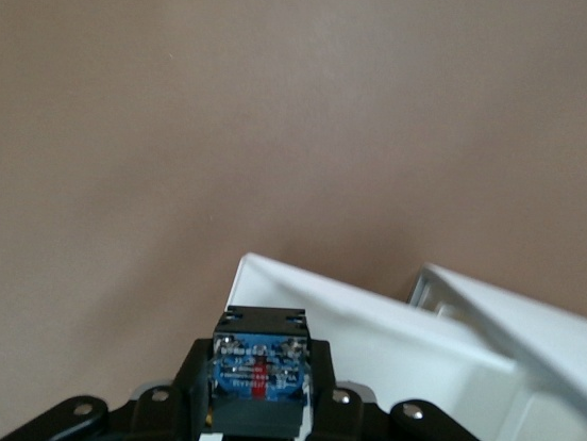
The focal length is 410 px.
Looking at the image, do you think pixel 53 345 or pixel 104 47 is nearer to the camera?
pixel 104 47

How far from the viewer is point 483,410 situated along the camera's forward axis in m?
0.26

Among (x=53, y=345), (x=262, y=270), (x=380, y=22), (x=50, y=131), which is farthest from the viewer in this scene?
(x=53, y=345)

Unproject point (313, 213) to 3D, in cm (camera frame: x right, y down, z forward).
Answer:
(2.0, -0.7, 42.7)

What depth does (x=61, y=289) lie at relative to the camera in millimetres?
449

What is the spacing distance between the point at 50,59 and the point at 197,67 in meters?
0.15

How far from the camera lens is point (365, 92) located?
1.334ft

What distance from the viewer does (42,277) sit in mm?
449

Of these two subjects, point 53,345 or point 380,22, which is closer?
point 380,22

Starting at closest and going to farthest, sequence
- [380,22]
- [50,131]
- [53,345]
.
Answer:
[380,22]
[50,131]
[53,345]

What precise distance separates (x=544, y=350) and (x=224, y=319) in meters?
0.19

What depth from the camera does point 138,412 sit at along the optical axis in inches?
4.34

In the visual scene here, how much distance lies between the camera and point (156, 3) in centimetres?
40.2

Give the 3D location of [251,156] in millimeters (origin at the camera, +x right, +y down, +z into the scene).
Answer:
(-43, -66, 420)

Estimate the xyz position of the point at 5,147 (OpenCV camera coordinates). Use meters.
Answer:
(-0.305, -0.077, 0.429)

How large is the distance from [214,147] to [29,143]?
0.648ft

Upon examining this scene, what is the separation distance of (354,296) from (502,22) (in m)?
0.31

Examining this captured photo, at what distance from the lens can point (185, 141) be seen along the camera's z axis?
1.380 feet

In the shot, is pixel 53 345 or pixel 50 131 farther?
pixel 53 345

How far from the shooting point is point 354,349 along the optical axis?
279 millimetres

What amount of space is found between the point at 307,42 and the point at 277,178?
0.451 feet

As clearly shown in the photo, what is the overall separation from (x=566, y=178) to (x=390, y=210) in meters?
0.18

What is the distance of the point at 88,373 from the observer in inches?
18.22
